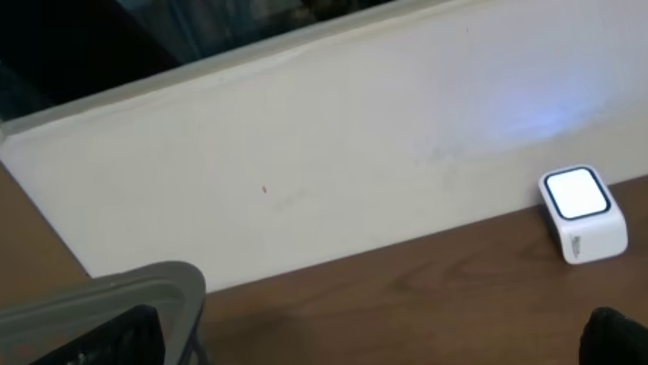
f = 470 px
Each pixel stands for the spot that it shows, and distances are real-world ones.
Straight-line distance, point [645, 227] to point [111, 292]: 685 millimetres.
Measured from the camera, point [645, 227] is 635 millimetres away.
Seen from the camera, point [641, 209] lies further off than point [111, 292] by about 213 millimetres.
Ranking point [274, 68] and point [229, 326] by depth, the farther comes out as point [229, 326].
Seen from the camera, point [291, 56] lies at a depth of 642 millimetres.
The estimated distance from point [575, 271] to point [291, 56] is 490 millimetres.
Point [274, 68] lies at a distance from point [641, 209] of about 582 millimetres.
